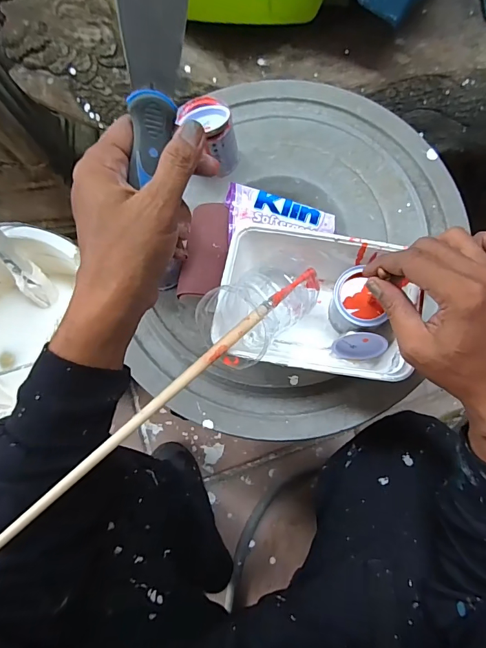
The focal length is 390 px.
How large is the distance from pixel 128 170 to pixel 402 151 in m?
0.336

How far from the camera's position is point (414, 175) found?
44.7cm

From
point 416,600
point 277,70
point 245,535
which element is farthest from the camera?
point 245,535

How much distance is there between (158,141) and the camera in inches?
10.83

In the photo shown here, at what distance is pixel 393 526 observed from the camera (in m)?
0.390

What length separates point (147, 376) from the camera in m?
0.416

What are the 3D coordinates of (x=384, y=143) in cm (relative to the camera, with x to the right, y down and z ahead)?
(17.2, -21.6, 46.1)

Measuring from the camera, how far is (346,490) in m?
0.440

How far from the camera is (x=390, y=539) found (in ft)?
1.265

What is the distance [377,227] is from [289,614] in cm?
40.9

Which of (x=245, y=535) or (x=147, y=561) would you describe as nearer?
(x=147, y=561)

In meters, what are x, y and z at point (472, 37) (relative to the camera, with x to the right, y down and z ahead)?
(0.343, -0.425, 0.561)

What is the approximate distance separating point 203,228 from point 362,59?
401mm

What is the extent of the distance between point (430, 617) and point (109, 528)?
0.998 ft

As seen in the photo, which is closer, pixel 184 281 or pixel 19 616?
pixel 19 616

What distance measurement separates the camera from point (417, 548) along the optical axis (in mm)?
372

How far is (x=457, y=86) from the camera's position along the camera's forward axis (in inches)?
21.62

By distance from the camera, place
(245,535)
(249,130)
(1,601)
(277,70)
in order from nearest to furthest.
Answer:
(1,601) → (249,130) → (277,70) → (245,535)

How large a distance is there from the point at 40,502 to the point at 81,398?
0.212 feet

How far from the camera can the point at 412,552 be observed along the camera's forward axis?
37.4 centimetres

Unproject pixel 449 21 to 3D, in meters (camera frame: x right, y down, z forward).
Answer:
(0.314, -0.455, 0.574)

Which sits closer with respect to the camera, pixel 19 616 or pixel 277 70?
pixel 19 616

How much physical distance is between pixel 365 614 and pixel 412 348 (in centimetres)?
27.2
